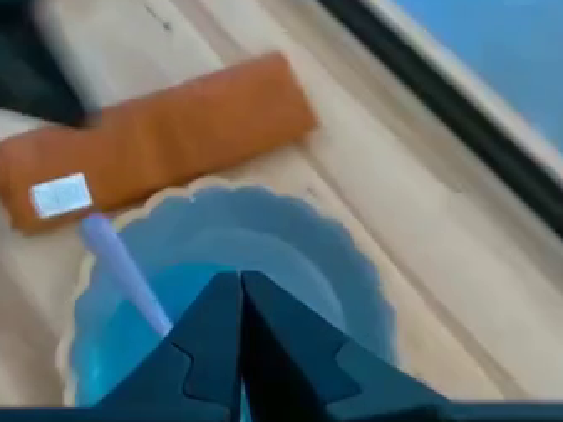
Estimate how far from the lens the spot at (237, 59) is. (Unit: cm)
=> 44.4cm
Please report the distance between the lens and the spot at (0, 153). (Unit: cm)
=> 38.3cm
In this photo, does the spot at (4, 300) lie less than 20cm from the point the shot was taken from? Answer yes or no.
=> No
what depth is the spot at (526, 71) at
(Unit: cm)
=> 155.8cm
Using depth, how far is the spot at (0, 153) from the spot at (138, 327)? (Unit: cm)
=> 16.8cm
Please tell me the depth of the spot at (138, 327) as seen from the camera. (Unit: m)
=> 0.369m
